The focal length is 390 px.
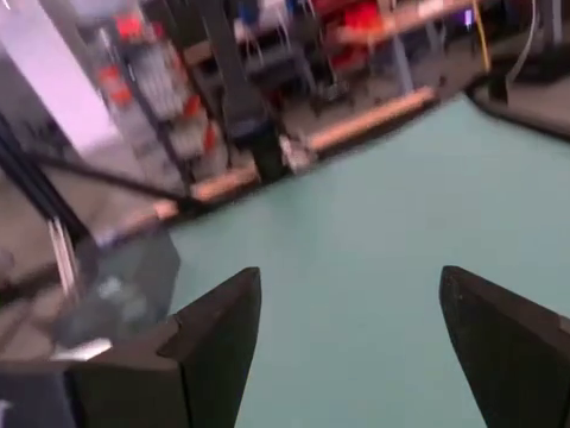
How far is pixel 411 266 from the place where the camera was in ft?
1.32

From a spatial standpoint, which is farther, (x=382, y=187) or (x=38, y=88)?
(x=38, y=88)

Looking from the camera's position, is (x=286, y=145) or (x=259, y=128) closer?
(x=259, y=128)

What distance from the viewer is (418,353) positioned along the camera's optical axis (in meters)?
0.31

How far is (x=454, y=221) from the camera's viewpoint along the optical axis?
1.432ft

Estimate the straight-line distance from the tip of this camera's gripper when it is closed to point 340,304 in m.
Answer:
0.30

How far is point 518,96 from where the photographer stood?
8.376 ft

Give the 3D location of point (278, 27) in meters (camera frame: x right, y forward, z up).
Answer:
(-0.052, 3.404, 1.637)

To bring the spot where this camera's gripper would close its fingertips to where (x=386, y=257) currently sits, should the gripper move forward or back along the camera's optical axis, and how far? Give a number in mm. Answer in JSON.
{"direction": "forward", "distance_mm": 325}

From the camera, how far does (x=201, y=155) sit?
2829 millimetres

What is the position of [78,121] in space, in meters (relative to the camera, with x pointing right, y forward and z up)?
(-2.194, 4.259, 0.983)

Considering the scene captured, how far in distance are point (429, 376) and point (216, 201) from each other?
493 millimetres

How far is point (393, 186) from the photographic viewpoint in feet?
1.83

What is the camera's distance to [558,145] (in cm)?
47.3

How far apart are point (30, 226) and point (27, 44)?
1899 millimetres

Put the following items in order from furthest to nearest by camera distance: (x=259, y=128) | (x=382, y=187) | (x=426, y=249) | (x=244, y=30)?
(x=244, y=30) > (x=259, y=128) > (x=382, y=187) > (x=426, y=249)

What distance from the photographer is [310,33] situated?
3.40 meters

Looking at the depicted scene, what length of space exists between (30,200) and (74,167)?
9.1cm

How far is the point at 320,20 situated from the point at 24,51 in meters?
2.92

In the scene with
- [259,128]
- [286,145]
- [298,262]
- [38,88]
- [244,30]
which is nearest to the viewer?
[298,262]

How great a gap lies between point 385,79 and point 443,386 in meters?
3.79

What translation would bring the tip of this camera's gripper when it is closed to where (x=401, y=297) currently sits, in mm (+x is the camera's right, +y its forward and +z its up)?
(98, 265, -63)

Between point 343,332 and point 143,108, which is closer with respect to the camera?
point 343,332

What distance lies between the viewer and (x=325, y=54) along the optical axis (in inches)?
136.07

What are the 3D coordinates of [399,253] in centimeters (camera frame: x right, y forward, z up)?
(13.0, 42.8, -4.5)

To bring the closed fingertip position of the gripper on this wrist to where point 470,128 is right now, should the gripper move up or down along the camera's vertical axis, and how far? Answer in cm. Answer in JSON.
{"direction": "up", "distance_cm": 15.6}

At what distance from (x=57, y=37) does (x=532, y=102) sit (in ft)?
14.00
